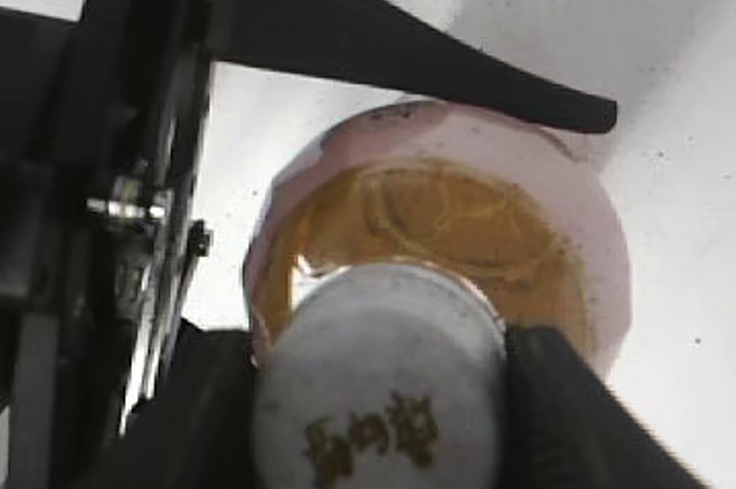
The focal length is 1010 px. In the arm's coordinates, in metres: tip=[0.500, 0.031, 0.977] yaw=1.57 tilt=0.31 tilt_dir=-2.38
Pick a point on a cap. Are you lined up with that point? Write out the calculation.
Cap: at (377, 436)
Spot straight below the gripper: (383, 405)
Offset right in the picture ≈ 0.002 m
Offset up in the picture ≈ 0.002 m
Picture right, in the arm's axes = (cos(yaw), sin(yaw)) = (cos(1.57), sin(1.57)) = (0.001, 1.000)
Picture up, in the arm's axes = (-sin(yaw), cos(yaw)) = (-1.000, 0.001)
Move = offset right · picture right + offset up · picture up = 0.002 · (0.001, 1.000) + 0.002 · (-1.000, 0.001) = (-0.002, 0.002) m
New position = tip + move = (0.500, 0.031) + (-0.002, 0.002) = (0.498, 0.033) m
Distance to move = √((-0.002)² + 0.002²) = 0.003 m
Lined up (within 0.02 m)? 0.003 < 0.02, so yes
